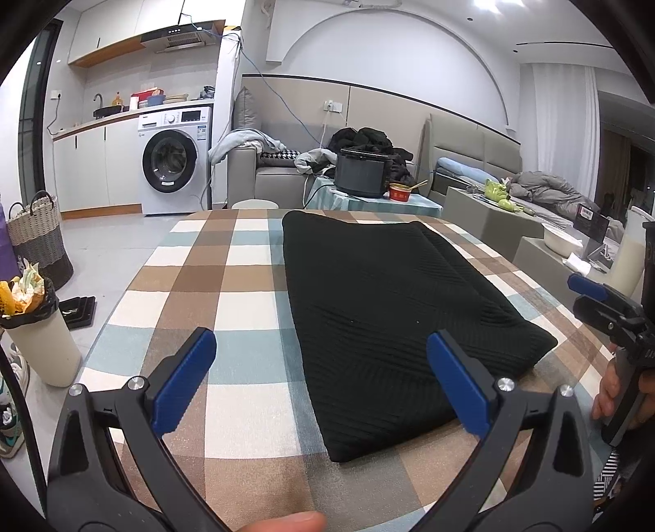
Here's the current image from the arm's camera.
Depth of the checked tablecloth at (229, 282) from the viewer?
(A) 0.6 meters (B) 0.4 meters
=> B
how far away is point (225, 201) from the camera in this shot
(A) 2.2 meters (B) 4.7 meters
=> A
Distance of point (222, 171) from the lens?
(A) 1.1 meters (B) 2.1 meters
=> B
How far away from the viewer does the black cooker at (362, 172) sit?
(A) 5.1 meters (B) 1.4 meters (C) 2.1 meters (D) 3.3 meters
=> B
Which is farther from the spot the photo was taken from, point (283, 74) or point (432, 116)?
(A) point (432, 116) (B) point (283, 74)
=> A
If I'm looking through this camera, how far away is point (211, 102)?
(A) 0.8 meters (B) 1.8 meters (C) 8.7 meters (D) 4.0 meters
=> B
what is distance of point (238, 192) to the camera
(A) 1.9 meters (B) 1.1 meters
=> A
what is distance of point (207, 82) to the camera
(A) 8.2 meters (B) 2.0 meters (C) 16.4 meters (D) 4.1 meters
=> B
